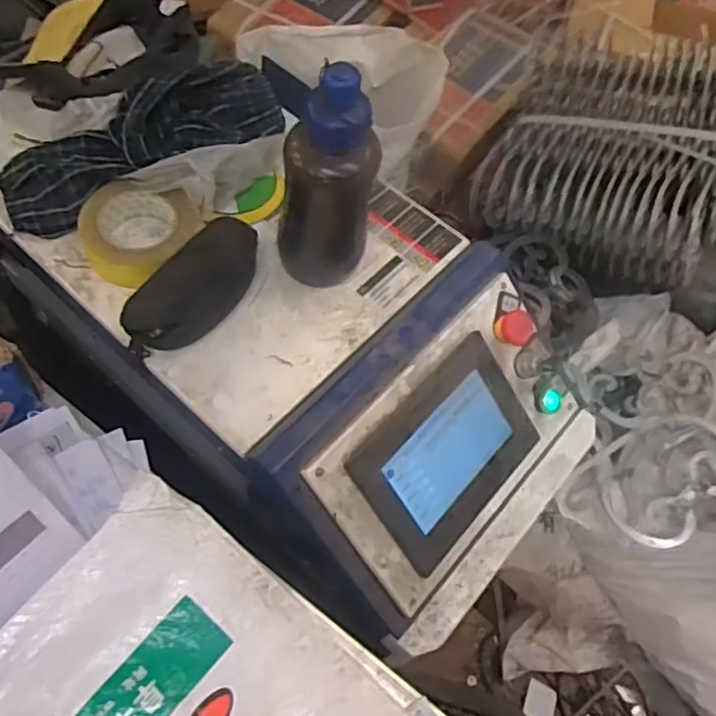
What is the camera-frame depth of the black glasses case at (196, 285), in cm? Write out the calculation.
Edge pixels: (131, 349), (257, 232)
Real span across the view ≈ 16.7 cm
Apparent span = √((257 − 131)² + (349 − 232)²) = 172 px
Focal length ≈ 660 px
Distance = focal length × real span ÷ apparent span = 660 × 16.7 ÷ 172 = 64.1 cm
